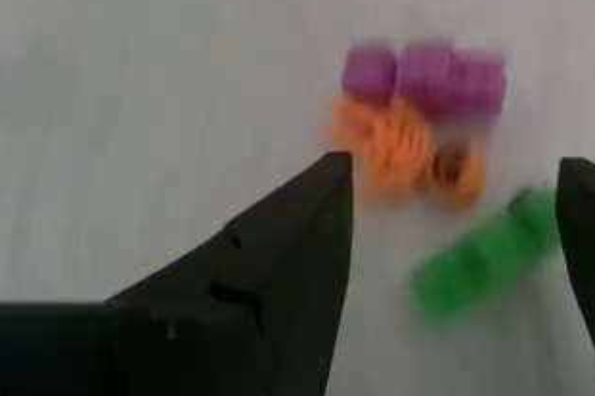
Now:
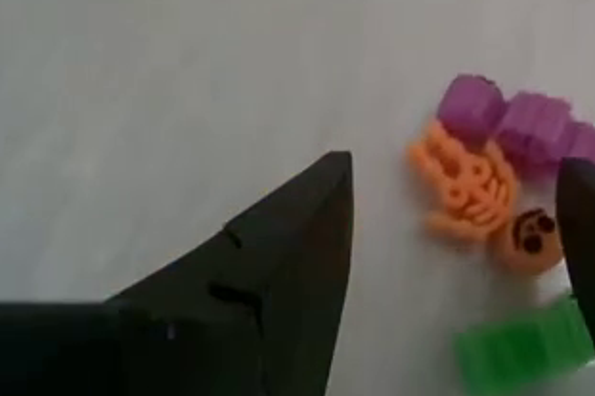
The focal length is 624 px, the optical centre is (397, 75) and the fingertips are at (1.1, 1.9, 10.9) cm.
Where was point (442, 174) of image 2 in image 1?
[362, 137]
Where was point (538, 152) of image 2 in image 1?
[436, 91]
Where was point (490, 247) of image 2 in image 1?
[416, 188]
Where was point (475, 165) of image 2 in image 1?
[387, 121]
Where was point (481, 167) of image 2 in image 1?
[392, 121]
